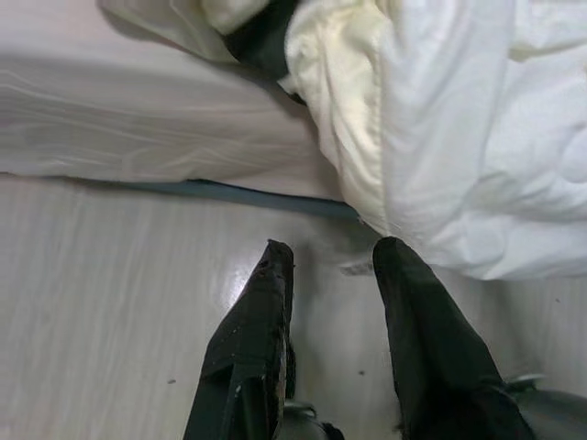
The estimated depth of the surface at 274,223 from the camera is 61.3 cm.
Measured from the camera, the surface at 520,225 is 21.0 cm away.
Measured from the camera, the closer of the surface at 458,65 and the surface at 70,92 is the surface at 458,65.
